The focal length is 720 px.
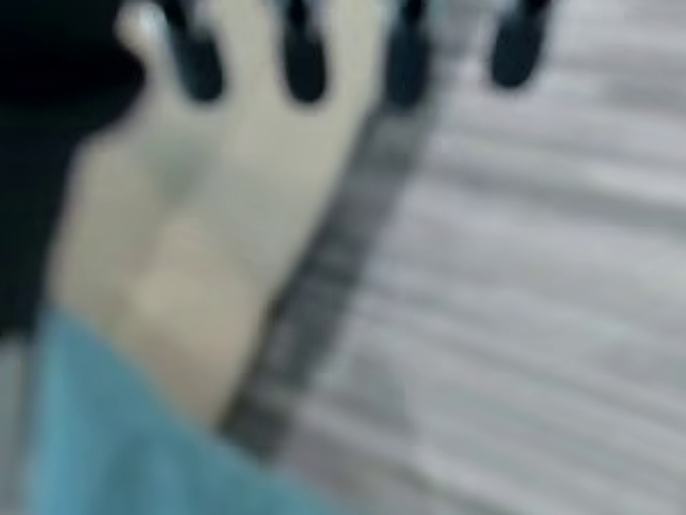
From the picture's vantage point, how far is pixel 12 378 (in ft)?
0.279

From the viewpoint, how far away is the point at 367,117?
71.6 cm

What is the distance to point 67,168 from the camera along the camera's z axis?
7.2 cm

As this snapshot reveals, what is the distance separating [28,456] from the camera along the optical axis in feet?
0.317

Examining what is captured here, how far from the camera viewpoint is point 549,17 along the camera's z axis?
0.398 ft

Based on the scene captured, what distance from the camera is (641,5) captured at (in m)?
0.684

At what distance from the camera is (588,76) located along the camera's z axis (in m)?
0.663

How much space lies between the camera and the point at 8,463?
9.1cm

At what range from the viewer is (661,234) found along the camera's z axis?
569mm
